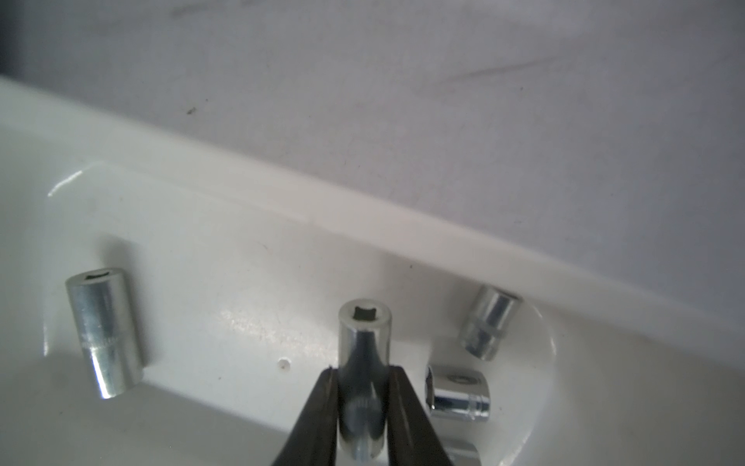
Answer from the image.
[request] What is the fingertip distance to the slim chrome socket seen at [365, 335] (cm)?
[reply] 3.0 centimetres
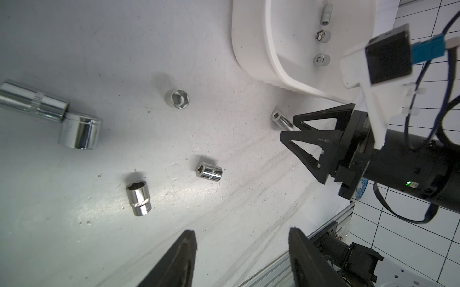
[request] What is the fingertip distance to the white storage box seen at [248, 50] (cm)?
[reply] 14.4 centimetres
